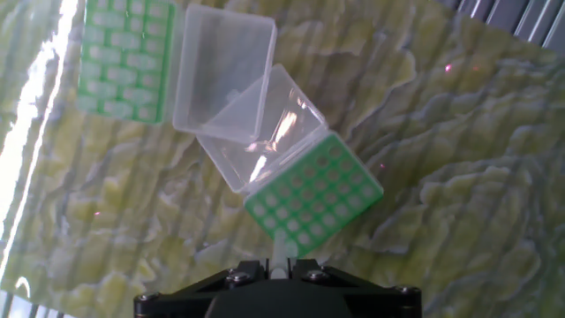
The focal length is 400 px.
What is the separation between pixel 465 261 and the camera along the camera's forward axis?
22.32 inches

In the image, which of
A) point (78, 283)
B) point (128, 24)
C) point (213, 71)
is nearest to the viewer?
point (128, 24)

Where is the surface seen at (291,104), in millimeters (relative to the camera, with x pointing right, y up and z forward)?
(9, 67, 525)

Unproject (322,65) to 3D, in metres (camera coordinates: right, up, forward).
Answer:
(0.049, 0.117, 0.521)

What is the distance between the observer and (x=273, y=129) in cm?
52.9

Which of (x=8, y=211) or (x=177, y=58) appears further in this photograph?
(x=8, y=211)

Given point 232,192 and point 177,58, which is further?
point 232,192

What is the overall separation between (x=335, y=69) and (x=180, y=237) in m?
0.320

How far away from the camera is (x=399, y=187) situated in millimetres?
550

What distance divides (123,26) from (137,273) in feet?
1.193

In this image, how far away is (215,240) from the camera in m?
0.574

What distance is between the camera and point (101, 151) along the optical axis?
0.553 meters

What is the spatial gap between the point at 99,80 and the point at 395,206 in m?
0.399

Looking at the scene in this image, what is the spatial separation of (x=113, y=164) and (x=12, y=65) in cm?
18.3

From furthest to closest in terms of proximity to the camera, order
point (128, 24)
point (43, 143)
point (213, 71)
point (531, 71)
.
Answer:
1. point (43, 143)
2. point (531, 71)
3. point (213, 71)
4. point (128, 24)

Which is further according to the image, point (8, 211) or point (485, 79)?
point (8, 211)

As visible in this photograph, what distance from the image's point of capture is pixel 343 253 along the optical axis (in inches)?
22.47

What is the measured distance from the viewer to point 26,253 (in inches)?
23.10

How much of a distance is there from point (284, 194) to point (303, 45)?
0.209m

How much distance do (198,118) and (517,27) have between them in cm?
41.6

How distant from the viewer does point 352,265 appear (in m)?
0.574

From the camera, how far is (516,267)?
22.30 inches

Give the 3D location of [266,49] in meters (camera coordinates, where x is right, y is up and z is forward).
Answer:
(-0.020, 0.112, 0.425)
